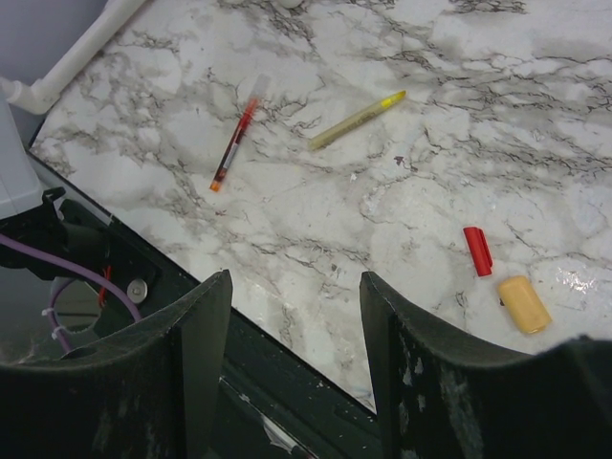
**Question:** How far from the camera would you say the spot at pixel x=339, y=431 is, in m? Roughly is fine. Leave out the unit.
**Answer:** 0.33

**Question:** How far from the camera would you say the spot at pixel x=256, y=110 is, in m? Roughly is fine. Leave out the unit.
**Answer:** 0.42

**Question:** How far from the camera would you say the spot at pixel x=32, y=334 is, in m? Roughly is fine. Leave out the unit.
**Answer:** 0.49

**Question:** How far from the camera would you say the spot at pixel x=236, y=79 is, in m? Roughly is fine. Leave out the unit.
**Answer:** 0.44

**Question:** How far from the camera would you say the spot at pixel x=473, y=348 is, in m? Roughly is fine. Leave out the unit.
**Answer:** 0.07

**Question:** How far from the camera would you say the spot at pixel x=227, y=359 is, in m? Roughly is fine. Leave out the unit.
**Answer:** 0.38

**Question:** Compute the depth of the spot at pixel x=163, y=323 in camera coordinates. Measure in m. Roughly is fine. Leave out the unit.
**Answer:** 0.09

